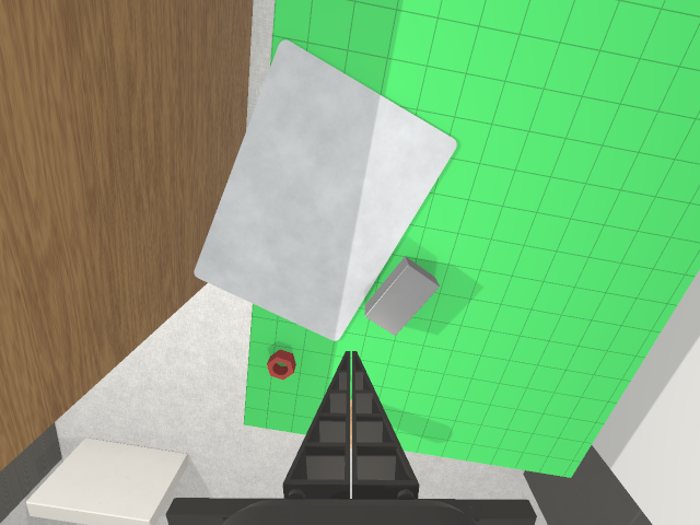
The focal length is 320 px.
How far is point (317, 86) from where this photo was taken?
0.372m

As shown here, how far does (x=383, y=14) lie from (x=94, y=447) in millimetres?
2291

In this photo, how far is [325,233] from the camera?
434 millimetres

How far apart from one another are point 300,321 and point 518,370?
355mm

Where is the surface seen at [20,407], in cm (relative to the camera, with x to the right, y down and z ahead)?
(-47.6, 20.9, 45.9)

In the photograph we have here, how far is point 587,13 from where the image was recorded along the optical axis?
1.117 feet

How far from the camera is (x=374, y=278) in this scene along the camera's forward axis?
17.91 inches

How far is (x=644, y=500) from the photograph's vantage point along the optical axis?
0.560 meters

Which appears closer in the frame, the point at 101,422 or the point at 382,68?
the point at 382,68

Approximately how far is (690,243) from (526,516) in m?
0.523

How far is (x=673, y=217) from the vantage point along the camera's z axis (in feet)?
1.353

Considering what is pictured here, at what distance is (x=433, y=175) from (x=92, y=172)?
533 millimetres

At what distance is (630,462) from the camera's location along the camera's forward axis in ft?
1.957

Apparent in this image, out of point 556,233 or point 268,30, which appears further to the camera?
point 268,30

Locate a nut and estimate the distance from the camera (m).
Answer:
[277,368], 0.511 m

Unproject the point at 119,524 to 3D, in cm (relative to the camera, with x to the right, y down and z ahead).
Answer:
(-104.4, 118.8, 144.0)

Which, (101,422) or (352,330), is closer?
(352,330)

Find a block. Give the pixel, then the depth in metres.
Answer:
[400, 296], 0.430 metres

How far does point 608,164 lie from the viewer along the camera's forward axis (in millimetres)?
393
